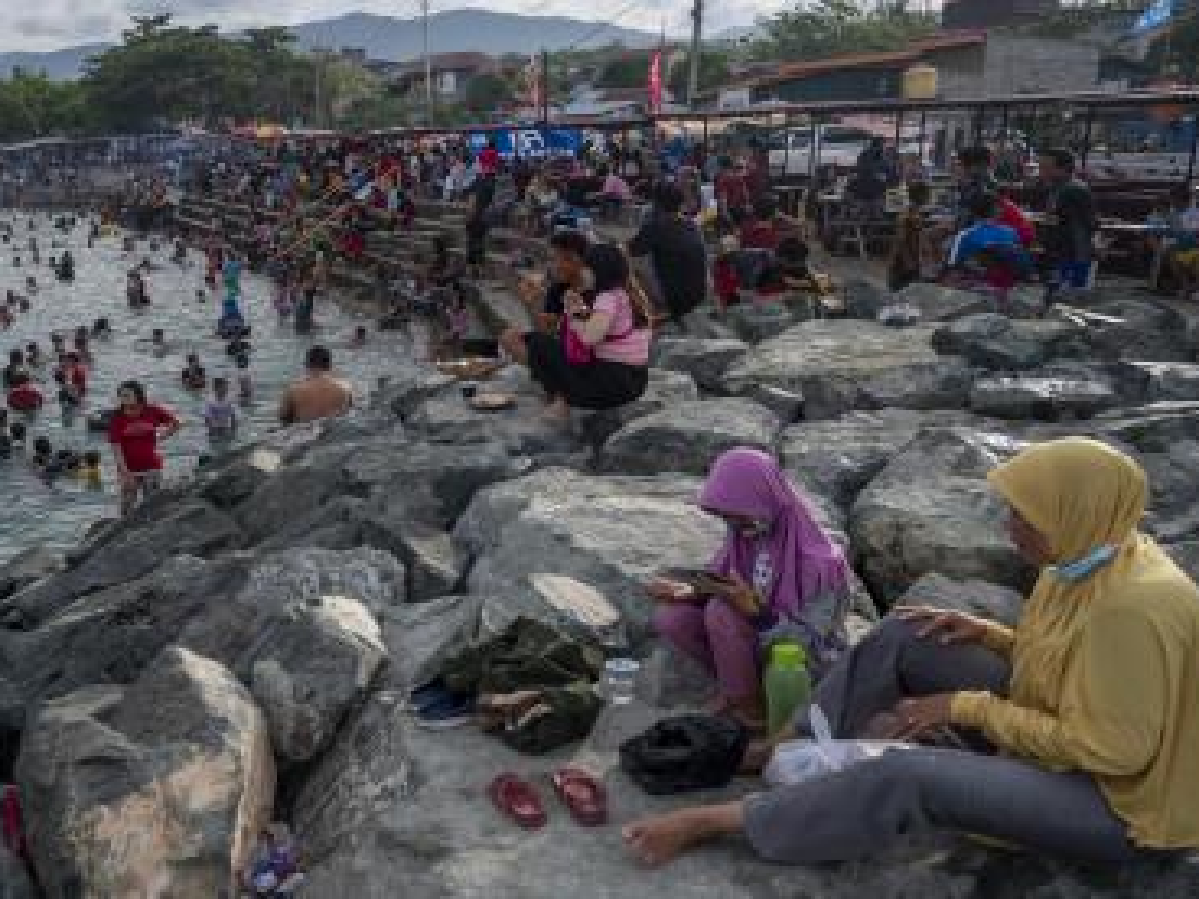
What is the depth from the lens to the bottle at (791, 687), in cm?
484.4
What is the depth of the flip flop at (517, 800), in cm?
473.8
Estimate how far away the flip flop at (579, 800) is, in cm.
467.8
